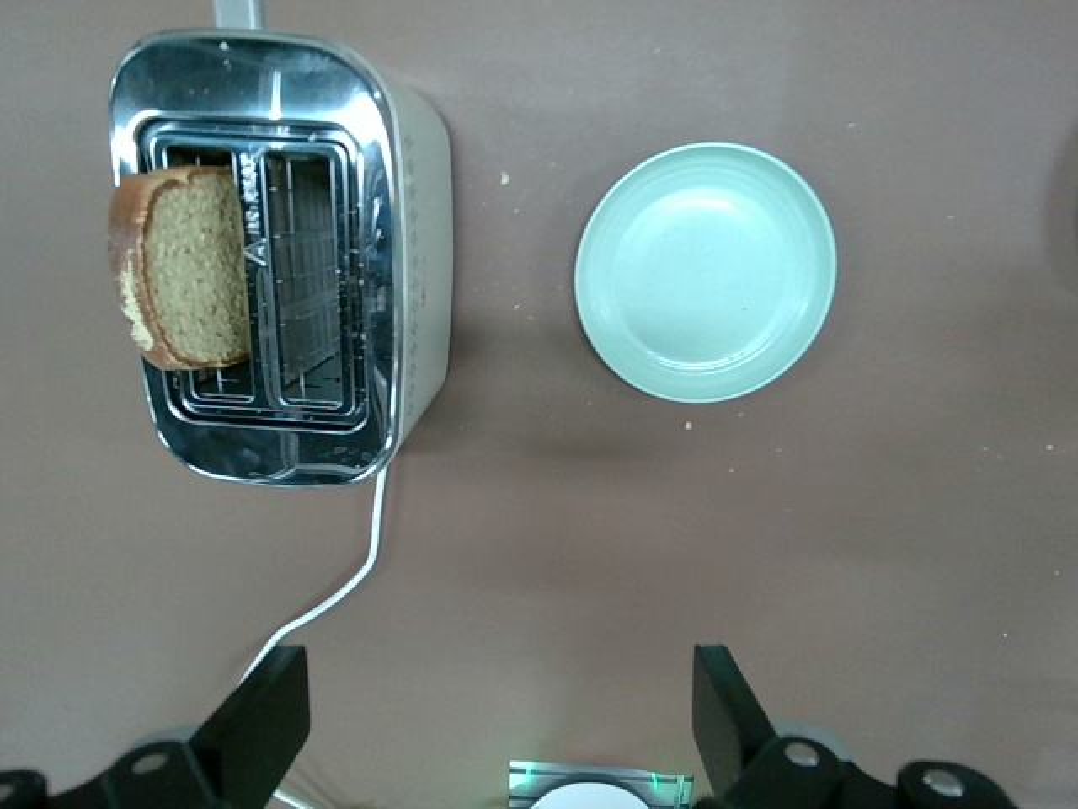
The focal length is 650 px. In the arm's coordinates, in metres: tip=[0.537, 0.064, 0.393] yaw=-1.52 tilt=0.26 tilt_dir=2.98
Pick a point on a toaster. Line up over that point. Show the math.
Toaster: at (334, 152)
Where the gripper would land: (557, 322)
Gap right in the picture ≈ -0.107 m
Gap up in the picture ≈ 0.129 m
Picture right, in the arm's axes = (cos(yaw), sin(yaw)) = (cos(-1.52), sin(-1.52)) = (0.051, -0.999)
Picture up, in the arm's axes = (-sin(yaw), cos(yaw)) = (0.999, 0.051)
Move = gap right × picture right + gap up × picture up = -0.107 × (0.051, -0.999) + 0.129 × (0.999, 0.051) = (0.123, 0.113) m
New position = tip + move = (0.537, 0.064) + (0.123, 0.113) = (0.660, 0.177) m
Length of the move = √(0.123² + 0.113²) = 0.167 m
Lined up already (within 0.02 m)? 0.167 ≥ 0.02, so no
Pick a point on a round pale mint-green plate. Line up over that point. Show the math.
Round pale mint-green plate: at (709, 265)
Where the gripper would land: (557, 322)
Gap right in the picture ≈ 0.121 m
Gap up in the picture ≈ 0.046 m
Picture right, in the arm's axes = (cos(yaw), sin(yaw)) = (cos(-1.52), sin(-1.52)) = (0.051, -0.999)
Picture up, in the arm's axes = (-sin(yaw), cos(yaw)) = (0.999, 0.051)
Move = gap right × picture right + gap up × picture up = 0.121 × (0.051, -0.999) + 0.046 × (0.999, 0.051) = (0.052, -0.119) m
New position = tip + move = (0.537, 0.064) + (0.052, -0.119) = (0.589, -0.055) m
Length of the move = √(0.052² + (-0.119)²) = 0.130 m
Lined up already (within 0.02 m)? 0.130 ≥ 0.02, so no
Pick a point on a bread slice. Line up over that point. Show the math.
Bread slice: at (174, 218)
Where the gripper would land: (557, 322)
Gap right in the picture ≈ -0.183 m
Gap up in the picture ≈ 0.099 m
Picture right, in the arm's axes = (cos(yaw), sin(yaw)) = (cos(-1.52), sin(-1.52)) = (0.051, -0.999)
Picture up, in the arm's axes = (-sin(yaw), cos(yaw)) = (0.999, 0.051)
Move = gap right × picture right + gap up × picture up = -0.183 × (0.051, -0.999) + 0.099 × (0.999, 0.051) = (0.090, 0.188) m
New position = tip + move = (0.537, 0.064) + (0.090, 0.188) = (0.627, 0.252) m
Length of the move = √(0.090² + 0.188²) = 0.208 m
Lined up already (within 0.02 m)? 0.208 ≥ 0.02, so no
